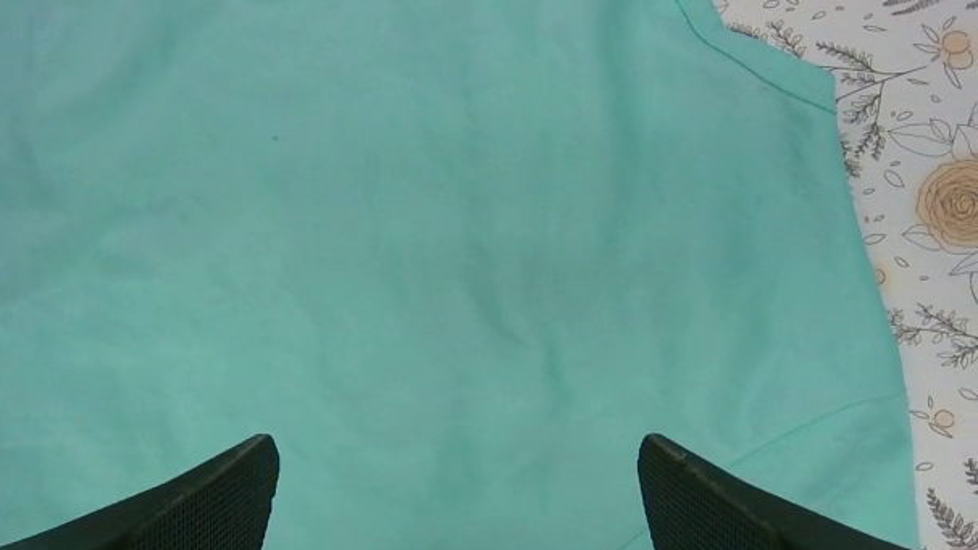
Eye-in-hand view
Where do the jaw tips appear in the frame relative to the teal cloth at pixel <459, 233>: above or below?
The jaw tips appear below the teal cloth at pixel <459, 233> in the frame.
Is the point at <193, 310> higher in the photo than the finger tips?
Yes.
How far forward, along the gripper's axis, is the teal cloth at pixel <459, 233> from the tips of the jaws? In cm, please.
Close to 16.3 centimetres.
